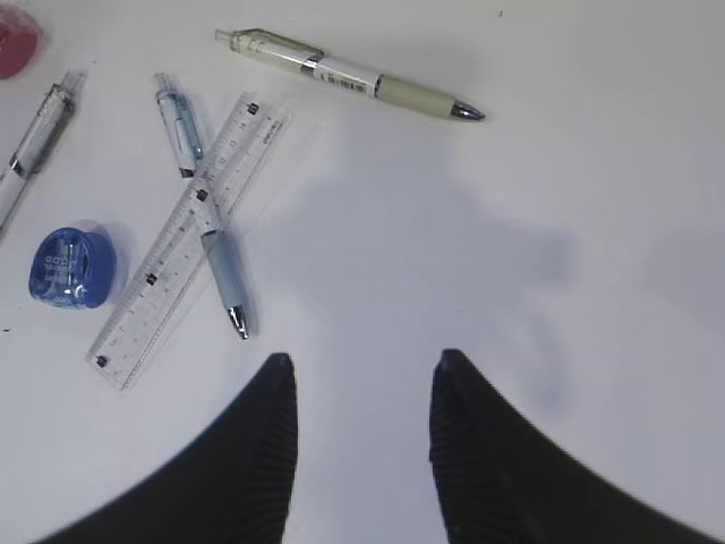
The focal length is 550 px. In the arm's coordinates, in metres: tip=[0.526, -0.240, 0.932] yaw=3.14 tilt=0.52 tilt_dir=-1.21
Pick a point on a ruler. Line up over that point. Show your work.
Ruler: at (119, 351)
Where the gripper would land: (412, 319)
Gap right in the image ≈ -0.150 m
Gap up in the image ≈ -0.017 m
Image right, in the arm's axes = (cos(yaw), sin(yaw)) = (cos(3.14), sin(3.14)) = (-1.000, 0.002)
Image up, in the arm's axes = (-sin(yaw), cos(yaw)) = (-0.002, -1.000)
Move = gap right × image right + gap up × image up = -0.150 × (-1.000, 0.002) + (-0.017) × (-0.002, -1.000) = (0.150, 0.017) m
New position = tip + move = (0.526, -0.240) + (0.150, 0.017) = (0.676, -0.223) m
Distance to move = √(0.150² + 0.017²) = 0.151 m
Lined up before the move (within 0.02 m)? 0.151 ≥ 0.02, so no
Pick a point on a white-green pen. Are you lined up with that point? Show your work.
White-green pen: at (265, 45)
Where the gripper would land: (412, 319)
Gap right in the image ≈ -0.074 m
Gap up in the image ≈ 0.139 m
Image right, in the arm's axes = (cos(yaw), sin(yaw)) = (cos(3.14), sin(3.14)) = (-1.000, 0.002)
Image up, in the arm's axes = (-sin(yaw), cos(yaw)) = (-0.002, -1.000)
Move = gap right × image right + gap up × image up = -0.074 × (-1.000, 0.002) + 0.139 × (-0.002, -1.000) = (0.074, -0.139) m
New position = tip + move = (0.526, -0.240) + (0.074, -0.139) = (0.600, -0.379) m
Distance to move = √(0.074² + (-0.139)²) = 0.157 m
Lined up (within 0.02 m)? 0.157 ≥ 0.02, so no
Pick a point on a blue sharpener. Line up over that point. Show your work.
Blue sharpener: at (74, 263)
Where the gripper would land: (412, 319)
Gap right in the image ≈ -0.167 m
Gap up in the image ≈ 0.028 m
Image right, in the arm's axes = (cos(yaw), sin(yaw)) = (cos(3.14), sin(3.14)) = (-1.000, 0.002)
Image up, in the arm's axes = (-sin(yaw), cos(yaw)) = (-0.002, -1.000)
Move = gap right × image right + gap up × image up = -0.167 × (-1.000, 0.002) + 0.028 × (-0.002, -1.000) = (0.167, -0.028) m
New position = tip + move = (0.526, -0.240) + (0.167, -0.028) = (0.693, -0.268) m
Distance to move = √(0.167² + (-0.028)²) = 0.169 m
Lined up before the move (within 0.02 m)? 0.169 ≥ 0.02, so no
